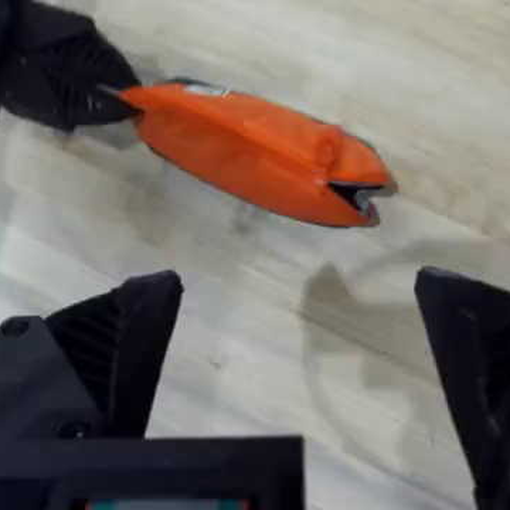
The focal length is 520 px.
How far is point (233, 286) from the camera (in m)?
0.480
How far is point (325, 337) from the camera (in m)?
0.465
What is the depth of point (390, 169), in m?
0.462
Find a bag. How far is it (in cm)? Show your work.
Position in the image: (247, 142)
Edge pixels: (231, 193), (267, 101)
Size in the image = √((267 - 231)² + (193 - 101)²) = 99 px
Real size ≈ 8.1 cm
Depth = focal length · real size / size in the image = 520 · 8.1 / 99 = 42.5 cm
